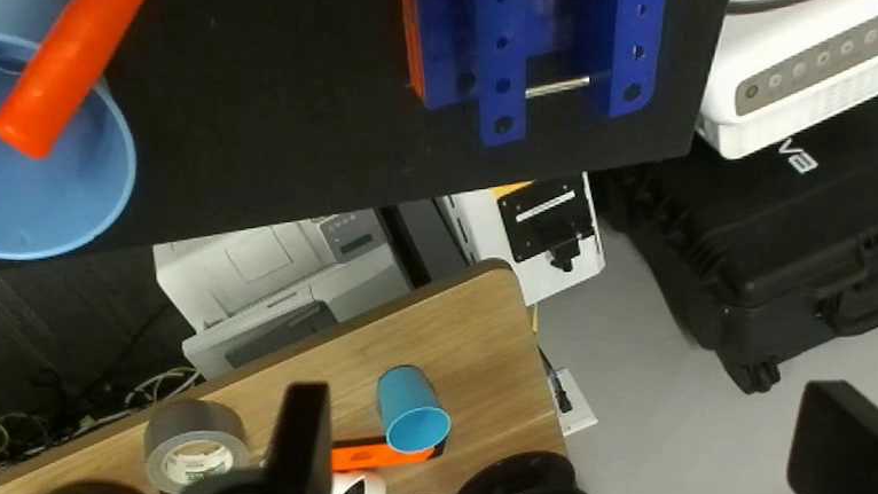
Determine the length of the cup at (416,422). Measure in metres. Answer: approx. 0.108 metres
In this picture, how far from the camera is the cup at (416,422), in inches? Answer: approx. 40.6 inches
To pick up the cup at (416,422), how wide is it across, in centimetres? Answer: approx. 7.0 centimetres
